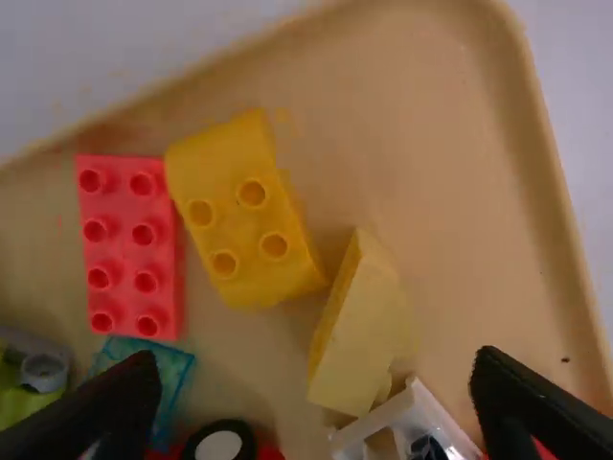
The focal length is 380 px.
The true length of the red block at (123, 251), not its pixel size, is 0.064 m.
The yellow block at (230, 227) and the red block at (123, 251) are 0.041 m apart.
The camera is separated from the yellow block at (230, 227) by 0.113 m.
